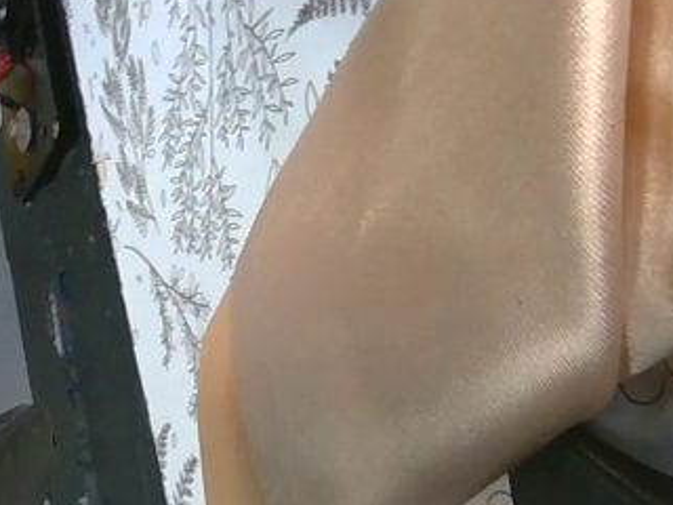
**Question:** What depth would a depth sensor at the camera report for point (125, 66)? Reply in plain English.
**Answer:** Relative to the camera, point (125, 66) sits at a depth of 29.1 centimetres.

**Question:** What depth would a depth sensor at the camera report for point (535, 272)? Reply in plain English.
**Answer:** Relative to the camera, point (535, 272) sits at a depth of 11.8 centimetres.

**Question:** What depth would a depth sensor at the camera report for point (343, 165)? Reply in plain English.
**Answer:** Relative to the camera, point (343, 165) sits at a depth of 15.3 centimetres.

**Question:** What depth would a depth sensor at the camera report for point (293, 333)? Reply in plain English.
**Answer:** Relative to the camera, point (293, 333) sits at a depth of 15.3 centimetres.

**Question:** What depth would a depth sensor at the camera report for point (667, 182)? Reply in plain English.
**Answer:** Relative to the camera, point (667, 182) sits at a depth of 10.8 centimetres.

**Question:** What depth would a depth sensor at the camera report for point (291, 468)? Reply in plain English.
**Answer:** Relative to the camera, point (291, 468) sits at a depth of 14.4 centimetres.

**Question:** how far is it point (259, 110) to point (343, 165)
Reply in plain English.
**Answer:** The straight-line distance between point (259, 110) and point (343, 165) is 7.6 centimetres.

